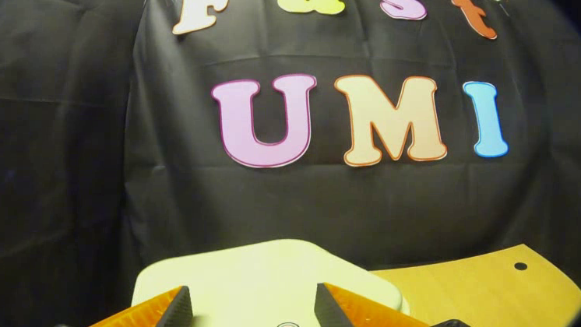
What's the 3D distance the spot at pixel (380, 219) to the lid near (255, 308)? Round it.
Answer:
60 cm
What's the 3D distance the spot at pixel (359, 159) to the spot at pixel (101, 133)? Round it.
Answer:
75 cm
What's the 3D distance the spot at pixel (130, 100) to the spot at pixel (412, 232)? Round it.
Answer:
102 cm
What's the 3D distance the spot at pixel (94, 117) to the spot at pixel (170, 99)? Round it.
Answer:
25 cm
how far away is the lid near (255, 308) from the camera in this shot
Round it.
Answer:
14 cm
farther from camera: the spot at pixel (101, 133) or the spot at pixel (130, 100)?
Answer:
The spot at pixel (130, 100)
